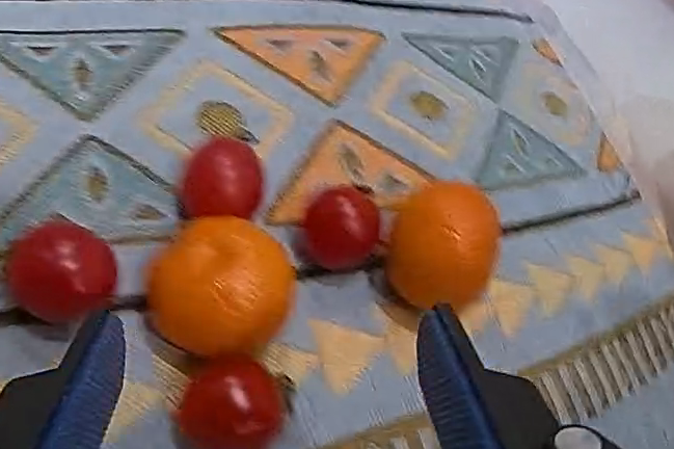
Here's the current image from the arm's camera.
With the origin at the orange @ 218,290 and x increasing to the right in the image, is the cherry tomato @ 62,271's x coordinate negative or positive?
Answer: Negative.
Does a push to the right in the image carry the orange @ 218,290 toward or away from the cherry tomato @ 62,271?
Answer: Away from.
